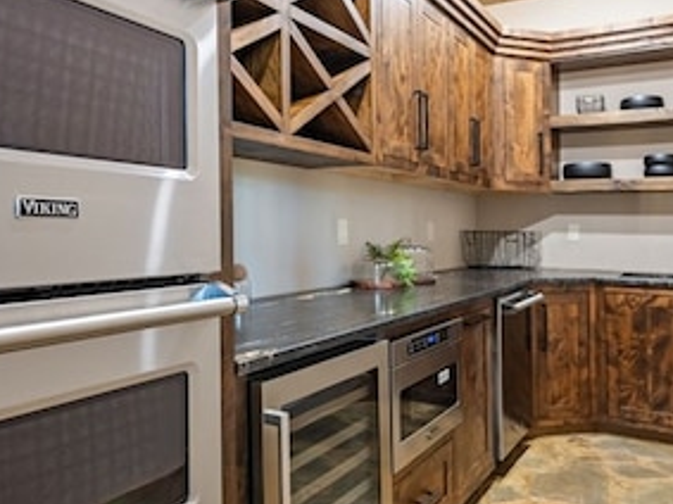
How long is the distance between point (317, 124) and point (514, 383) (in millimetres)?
1580

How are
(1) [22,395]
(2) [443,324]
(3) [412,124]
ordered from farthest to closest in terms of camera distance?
(3) [412,124]
(2) [443,324]
(1) [22,395]

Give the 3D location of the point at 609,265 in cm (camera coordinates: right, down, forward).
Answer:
(183, 8, 434)

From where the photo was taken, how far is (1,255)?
35.0 inches

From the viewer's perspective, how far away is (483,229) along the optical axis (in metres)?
4.74

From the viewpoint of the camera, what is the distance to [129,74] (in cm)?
109

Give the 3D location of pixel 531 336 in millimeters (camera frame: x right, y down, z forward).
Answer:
(1023, 432, 3437)

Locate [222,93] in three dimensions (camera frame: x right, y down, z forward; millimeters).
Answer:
(-226, -318, 1297)

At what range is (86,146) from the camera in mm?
1018

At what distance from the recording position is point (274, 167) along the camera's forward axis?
9.03 ft

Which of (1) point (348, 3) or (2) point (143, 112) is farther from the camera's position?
(1) point (348, 3)

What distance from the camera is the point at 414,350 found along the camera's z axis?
86.9 inches

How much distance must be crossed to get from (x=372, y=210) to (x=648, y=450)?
195 centimetres

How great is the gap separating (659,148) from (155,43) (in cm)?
384

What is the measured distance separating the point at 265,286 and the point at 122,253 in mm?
1633

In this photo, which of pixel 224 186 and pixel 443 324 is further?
pixel 443 324

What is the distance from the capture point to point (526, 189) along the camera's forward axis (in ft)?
13.6

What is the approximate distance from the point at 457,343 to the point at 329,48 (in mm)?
1251

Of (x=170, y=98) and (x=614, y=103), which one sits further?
(x=614, y=103)

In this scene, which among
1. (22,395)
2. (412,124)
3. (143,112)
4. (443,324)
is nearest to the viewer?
(22,395)

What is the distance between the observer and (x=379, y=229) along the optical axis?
3556mm

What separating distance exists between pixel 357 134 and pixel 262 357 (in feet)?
4.42

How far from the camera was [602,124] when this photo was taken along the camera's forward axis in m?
4.12
